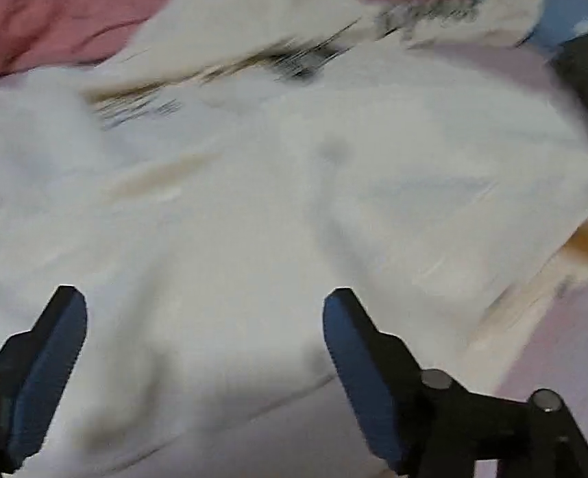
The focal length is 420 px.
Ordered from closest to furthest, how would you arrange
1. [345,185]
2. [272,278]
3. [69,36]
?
[272,278] < [345,185] < [69,36]

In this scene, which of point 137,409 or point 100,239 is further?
point 100,239

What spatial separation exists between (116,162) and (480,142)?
310 mm

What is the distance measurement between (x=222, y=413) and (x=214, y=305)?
65 millimetres

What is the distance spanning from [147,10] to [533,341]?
65.9cm

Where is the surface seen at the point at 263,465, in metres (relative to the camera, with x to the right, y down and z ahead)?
(-0.008, 0.099, 0.165)

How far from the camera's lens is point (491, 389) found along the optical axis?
0.617ft

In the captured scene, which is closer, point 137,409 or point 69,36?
point 137,409

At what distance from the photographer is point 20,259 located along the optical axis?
0.244 metres

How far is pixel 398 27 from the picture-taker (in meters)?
0.565

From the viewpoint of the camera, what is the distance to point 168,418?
178mm

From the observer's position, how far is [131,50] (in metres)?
0.476

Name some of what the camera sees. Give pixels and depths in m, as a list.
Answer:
- pink duvet (33,27): 0.538 m
- large cream zip hoodie (273,192): 0.310 m

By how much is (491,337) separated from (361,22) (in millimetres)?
476

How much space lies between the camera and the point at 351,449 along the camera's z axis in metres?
0.170

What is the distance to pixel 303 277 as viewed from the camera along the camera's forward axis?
0.246 meters

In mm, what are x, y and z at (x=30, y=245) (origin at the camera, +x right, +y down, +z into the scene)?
(-178, 9, 248)

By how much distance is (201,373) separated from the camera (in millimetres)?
197
